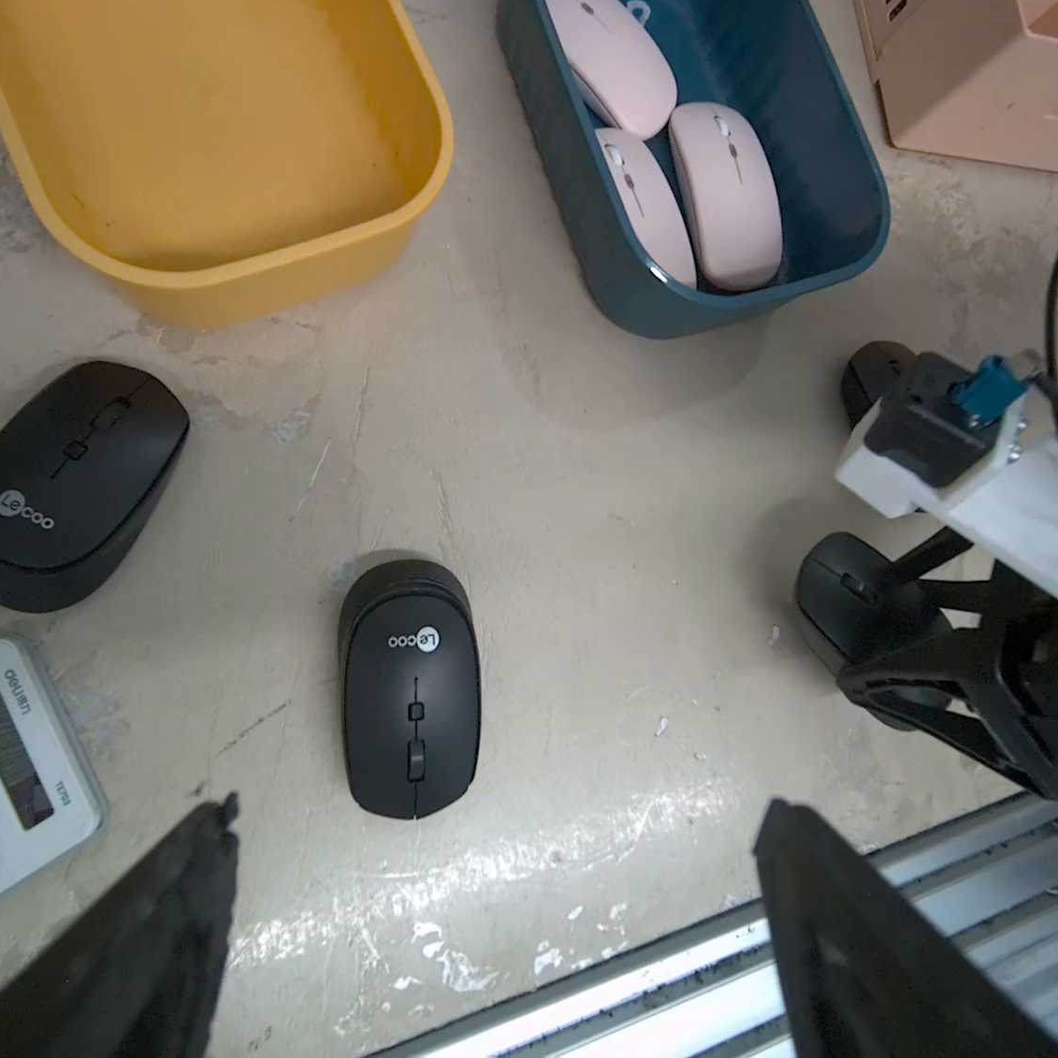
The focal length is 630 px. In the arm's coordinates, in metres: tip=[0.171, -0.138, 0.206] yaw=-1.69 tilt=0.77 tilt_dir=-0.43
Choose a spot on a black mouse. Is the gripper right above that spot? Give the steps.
Black mouse: at (57, 499)
Spot straight below the gripper: (397, 728)
Gap right in the image ≈ -0.128 m
Gap up in the image ≈ 0.079 m
Image right, in the arm's axes = (cos(yaw), sin(yaw)) = (cos(-1.69), sin(-1.69)) = (-0.119, -0.993)
Image up, in the arm's axes = (-sin(yaw), cos(yaw)) = (0.993, -0.119)
Move = gap right * image right + gap up * image up = -0.128 * (-0.119, -0.993) + 0.079 * (0.993, -0.119) = (0.094, 0.118) m
Target = tip + move = (0.171, -0.138) + (0.094, 0.118) = (0.265, -0.020) m
Distance to move = sqrt(0.094^2 + 0.118^2) = 0.151 m
Lined up (within 0.02 m)? 0.151 >= 0.02, so no
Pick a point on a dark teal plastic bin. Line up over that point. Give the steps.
Dark teal plastic bin: at (731, 22)
Spot straight below the gripper: (397, 728)
Gap right in the image ≈ 0.187 m
Gap up in the image ≈ 0.379 m
Image right, in the arm's axes = (cos(yaw), sin(yaw)) = (cos(-1.69), sin(-1.69)) = (-0.119, -0.993)
Image up, in the arm's axes = (-sin(yaw), cos(yaw)) = (0.993, -0.119)
Move = gap right * image right + gap up * image up = 0.187 * (-0.119, -0.993) + 0.379 * (0.993, -0.119) = (0.354, -0.231) m
Target = tip + move = (0.171, -0.138) + (0.354, -0.231) = (0.525, -0.369) m
Distance to move = sqrt(0.354^2 + (-0.231)^2) = 0.423 m
Lined up already (within 0.02 m)? 0.423 >= 0.02, so no
